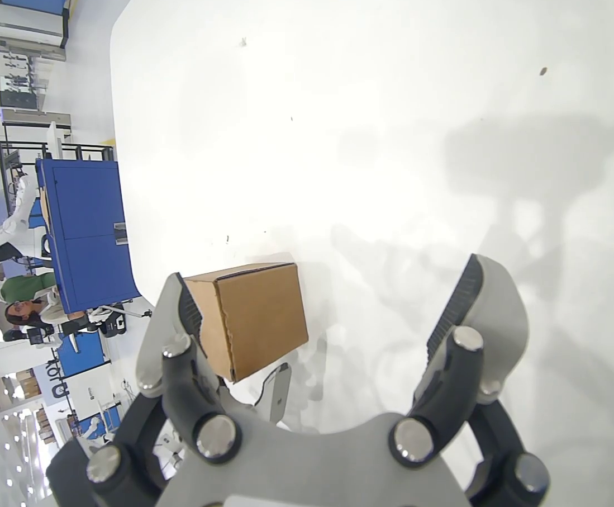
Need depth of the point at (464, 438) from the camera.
172 millimetres
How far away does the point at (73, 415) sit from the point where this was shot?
3861 millimetres
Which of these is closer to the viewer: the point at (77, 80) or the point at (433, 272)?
the point at (433, 272)
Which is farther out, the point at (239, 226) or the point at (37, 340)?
the point at (37, 340)
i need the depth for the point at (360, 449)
56 millimetres
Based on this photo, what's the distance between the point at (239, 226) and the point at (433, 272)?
215 millimetres
